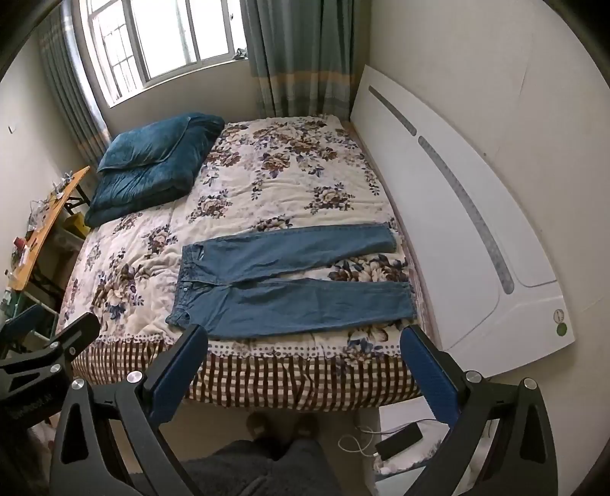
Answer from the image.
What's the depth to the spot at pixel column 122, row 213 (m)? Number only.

1.090

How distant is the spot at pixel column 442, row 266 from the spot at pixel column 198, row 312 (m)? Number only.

0.890

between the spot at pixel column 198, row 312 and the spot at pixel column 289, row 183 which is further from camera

spot at pixel column 289, row 183

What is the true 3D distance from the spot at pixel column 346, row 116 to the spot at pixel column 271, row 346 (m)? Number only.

1.722

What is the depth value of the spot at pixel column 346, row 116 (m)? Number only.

1.598

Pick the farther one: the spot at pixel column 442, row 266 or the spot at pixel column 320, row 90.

spot at pixel column 320, row 90

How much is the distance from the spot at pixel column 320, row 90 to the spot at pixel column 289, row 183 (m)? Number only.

1.041

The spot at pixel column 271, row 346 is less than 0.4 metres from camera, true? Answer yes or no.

no

